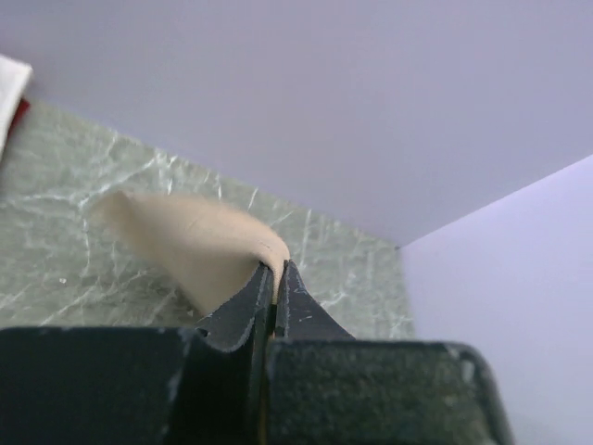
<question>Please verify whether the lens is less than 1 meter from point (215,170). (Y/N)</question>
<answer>Y</answer>
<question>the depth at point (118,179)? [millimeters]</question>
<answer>Somewhere near 568 millimeters.</answer>
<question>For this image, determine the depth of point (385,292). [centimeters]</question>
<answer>Maybe 90.7 centimeters.</answer>
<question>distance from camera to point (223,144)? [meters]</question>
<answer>About 0.658 meters.</answer>
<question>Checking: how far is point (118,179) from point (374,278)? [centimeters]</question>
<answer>roughly 61.8 centimeters</answer>
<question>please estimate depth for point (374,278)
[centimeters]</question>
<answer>I'd estimate 90.4 centimeters.</answer>
